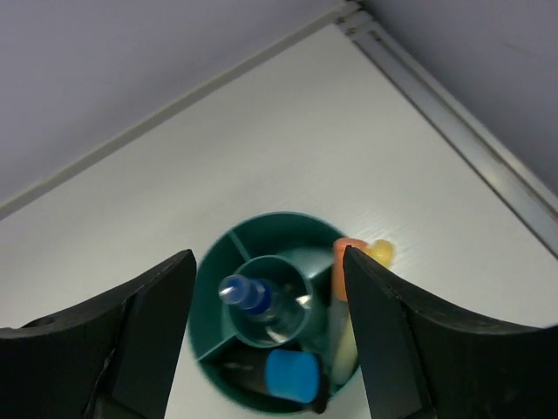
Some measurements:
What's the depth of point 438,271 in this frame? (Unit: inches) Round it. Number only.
13
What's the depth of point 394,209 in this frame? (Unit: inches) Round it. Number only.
14
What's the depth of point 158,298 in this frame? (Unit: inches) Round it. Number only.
4
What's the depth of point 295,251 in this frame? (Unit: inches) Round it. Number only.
13
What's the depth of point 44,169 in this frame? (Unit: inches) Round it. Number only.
20
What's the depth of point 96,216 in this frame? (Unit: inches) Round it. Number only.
18
